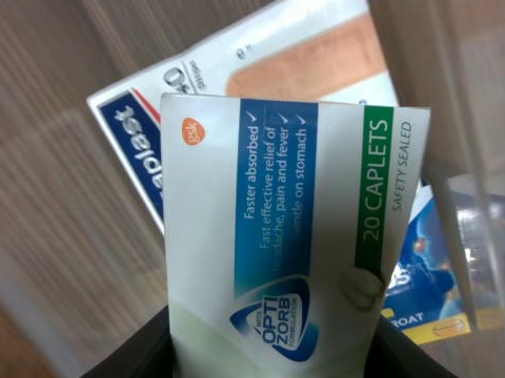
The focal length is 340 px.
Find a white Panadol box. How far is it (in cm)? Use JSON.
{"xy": [290, 179], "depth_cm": 6.7}
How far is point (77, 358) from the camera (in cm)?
23.2
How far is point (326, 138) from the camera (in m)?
0.065
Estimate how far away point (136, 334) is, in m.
0.068
